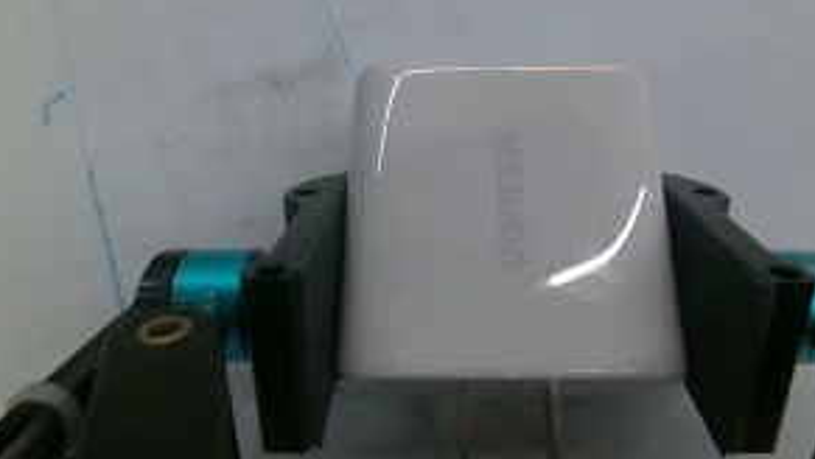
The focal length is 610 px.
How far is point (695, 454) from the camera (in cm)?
9.9
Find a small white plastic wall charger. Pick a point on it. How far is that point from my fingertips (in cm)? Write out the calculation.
Where the fingertips would meet: at (499, 226), depth ≈ 11.2 cm
Small white plastic wall charger: at (508, 292), depth ≈ 7.5 cm
Ahead = object depth - fingertip depth = 7.5 - 11.2 = -3.7 cm
Right of the fingertips ≈ -0.2 cm
Down from the fingertips ≈ 0.8 cm
Total distance = √(ahead² + right² + down²) = √((-3.7)² + (-0.2)² + 0.8²) = 3.8 cm
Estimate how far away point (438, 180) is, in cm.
8.2
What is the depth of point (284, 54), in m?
0.129
